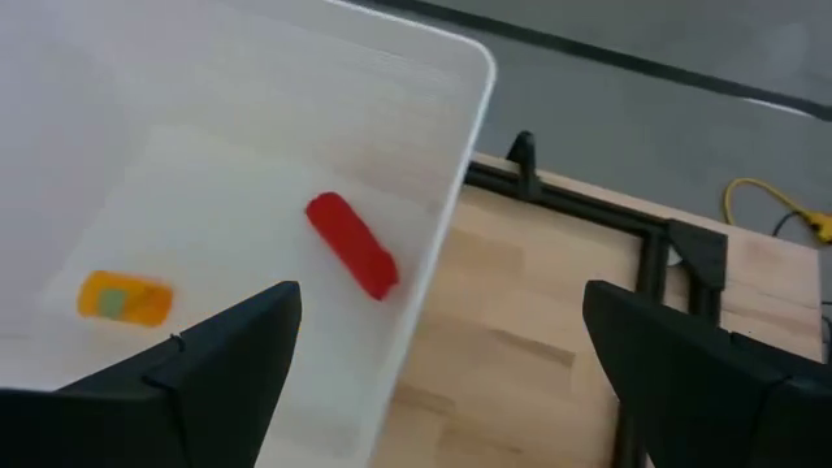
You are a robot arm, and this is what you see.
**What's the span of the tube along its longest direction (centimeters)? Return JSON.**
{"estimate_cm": 11.7}

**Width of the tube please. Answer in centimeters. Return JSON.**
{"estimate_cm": 3.8}

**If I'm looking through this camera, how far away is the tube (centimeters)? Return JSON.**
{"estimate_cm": 39.5}

